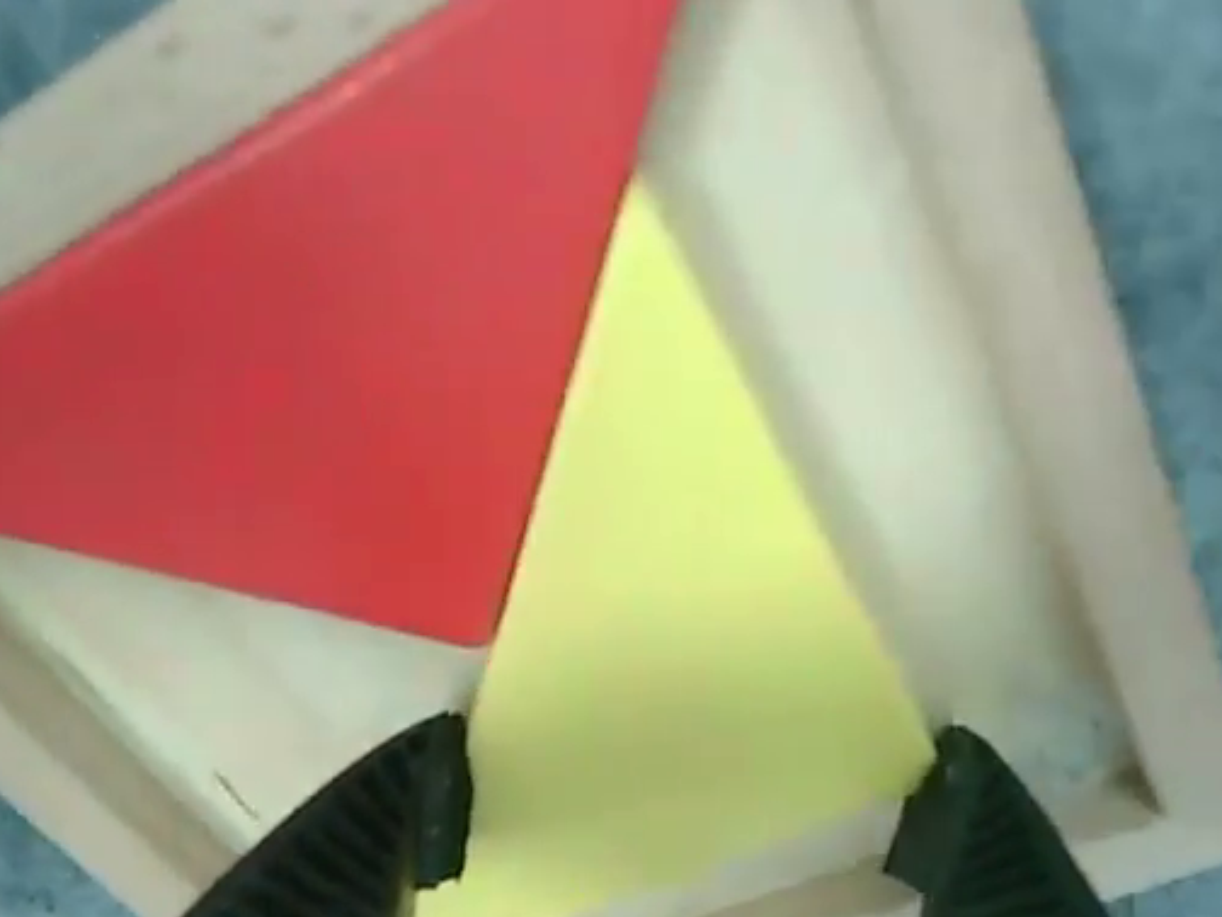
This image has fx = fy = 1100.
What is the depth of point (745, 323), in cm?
11.1
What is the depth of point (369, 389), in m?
0.111
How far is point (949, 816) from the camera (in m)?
0.110
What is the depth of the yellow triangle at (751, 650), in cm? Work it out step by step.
Actual span ≈ 4.9 cm
Opposite edges: (516, 581), (911, 698)
Apparent span = sqrt((911 - 516)^2 + (698 - 581)^2) = 412 px
Depth = focal length * actual span / apparent span = 1100 * 4.9 / 412 = 13.1 cm
